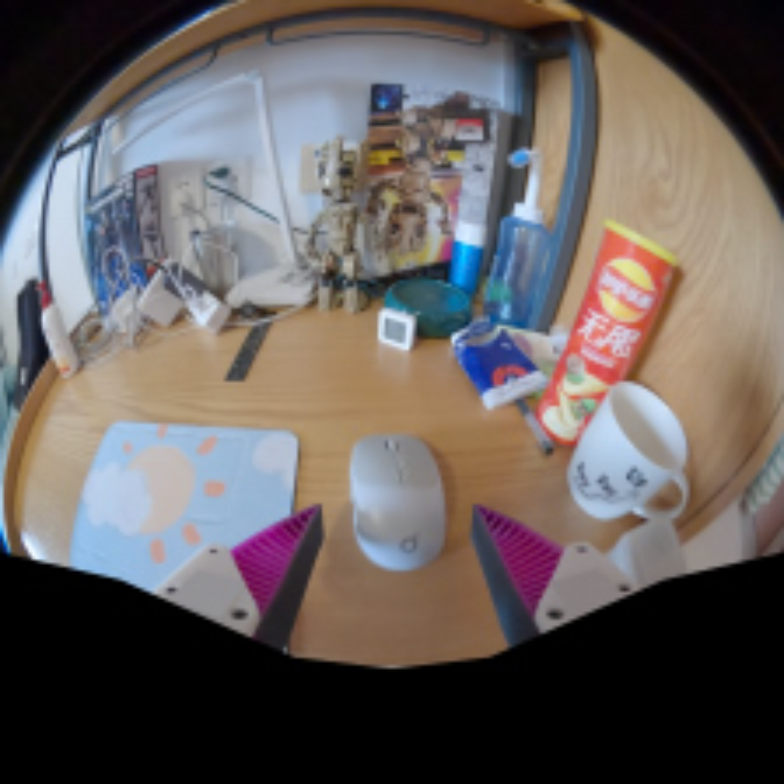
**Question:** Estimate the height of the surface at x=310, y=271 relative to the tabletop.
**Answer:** 4.2 cm

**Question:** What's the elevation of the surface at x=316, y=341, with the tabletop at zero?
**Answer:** 0.0 cm

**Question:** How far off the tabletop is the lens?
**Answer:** 21.3 cm

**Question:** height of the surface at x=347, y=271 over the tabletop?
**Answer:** 6.0 cm

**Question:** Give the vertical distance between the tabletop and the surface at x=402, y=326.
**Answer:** 3.1 cm

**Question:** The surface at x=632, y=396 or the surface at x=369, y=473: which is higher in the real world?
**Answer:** The surface at x=632, y=396

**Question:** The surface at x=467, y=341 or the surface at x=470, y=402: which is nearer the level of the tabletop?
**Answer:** The surface at x=470, y=402

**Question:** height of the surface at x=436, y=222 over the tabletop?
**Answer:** 12.3 cm

